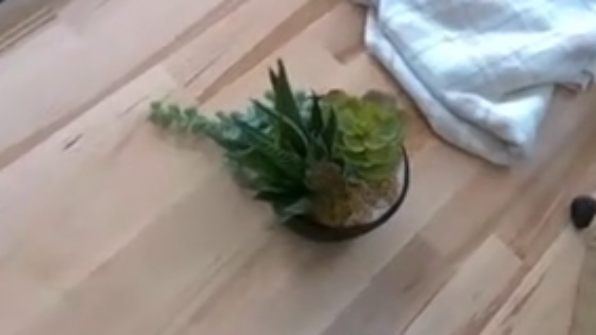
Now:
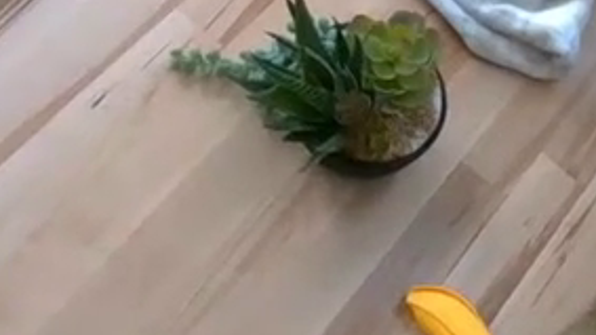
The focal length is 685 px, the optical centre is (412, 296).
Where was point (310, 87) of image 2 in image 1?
[283, 152]
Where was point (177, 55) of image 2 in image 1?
[156, 107]
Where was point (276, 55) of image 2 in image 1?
[253, 118]
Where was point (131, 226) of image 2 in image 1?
[92, 265]
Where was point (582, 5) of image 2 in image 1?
[539, 101]
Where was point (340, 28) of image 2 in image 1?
[316, 99]
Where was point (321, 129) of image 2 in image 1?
[289, 192]
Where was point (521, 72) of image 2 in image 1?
[480, 157]
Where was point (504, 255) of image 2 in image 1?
[451, 325]
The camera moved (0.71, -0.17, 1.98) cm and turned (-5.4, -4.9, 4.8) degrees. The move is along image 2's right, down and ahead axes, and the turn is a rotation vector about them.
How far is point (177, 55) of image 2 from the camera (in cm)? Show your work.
Match in image 1: (156, 107)
Lens distortion: small
Corrected for the turn = (156, 107) rotated by (5.4, 4.9, -4.8) degrees = (197, 62)
Shift in x = 197 − 177 = 20 px
Pixels from centre = 197 − 412 = -215 px
Depth = (focal length × move right − pixels from centre × move ahead) / shift = (685 × 0.71 − (-215) × 1.98) / 20 = (486.35 − (-425.7)) / 20 = 912.05 / 20 = 45.6 cm
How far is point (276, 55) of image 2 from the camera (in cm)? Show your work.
Match in image 1: (253, 118)
Lens distortion: small
Corrected for the turn = (253, 118) rotated by (5.4, 4.9, -4.8) degrees = (293, 63)
Shift in x = 293 − 276 = 17 px
Pixels from centre = 293 − 412 = -119 px
Depth = (focal length × move right − pixels from centre × move ahead) / shift = (685 × 0.71 − (-119) × 1.98) / 17 = (486.35 − (-235.62)) / 17 = 721.97 / 17 = 42.5 cm
